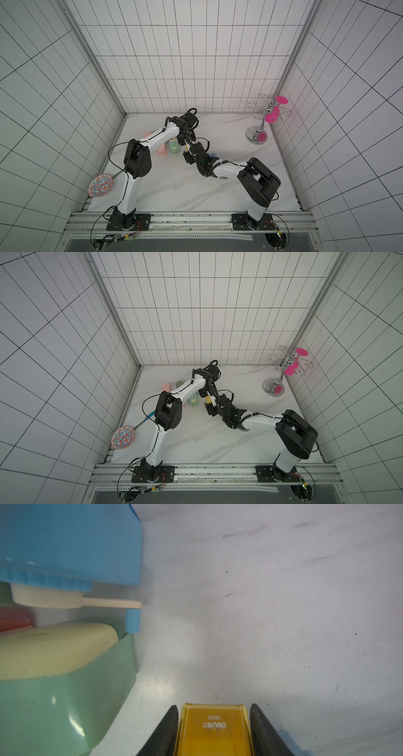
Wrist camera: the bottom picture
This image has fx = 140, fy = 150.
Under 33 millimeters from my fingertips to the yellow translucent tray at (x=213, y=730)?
Yes
